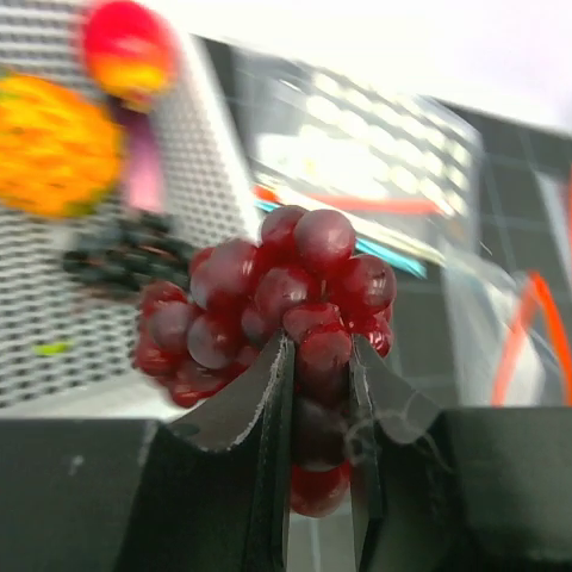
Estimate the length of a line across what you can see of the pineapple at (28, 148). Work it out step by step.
True size ≈ 9.2 cm
Endpoints: (15, 208), (44, 80)
Size in the image = sqrt((44 - 15)^2 + (208 - 80)^2) = 131 px
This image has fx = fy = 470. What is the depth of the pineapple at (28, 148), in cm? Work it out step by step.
Depth = focal length * true size / size in the image = 470 * 9.2 / 131 = 33.0 cm
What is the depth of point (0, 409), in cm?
32.8
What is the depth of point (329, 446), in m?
0.13
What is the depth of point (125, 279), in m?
0.36
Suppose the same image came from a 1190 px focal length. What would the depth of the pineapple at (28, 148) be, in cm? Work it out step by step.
Depth = focal length * true size / size in the image = 1190 * 9.2 / 131 = 83.6 cm
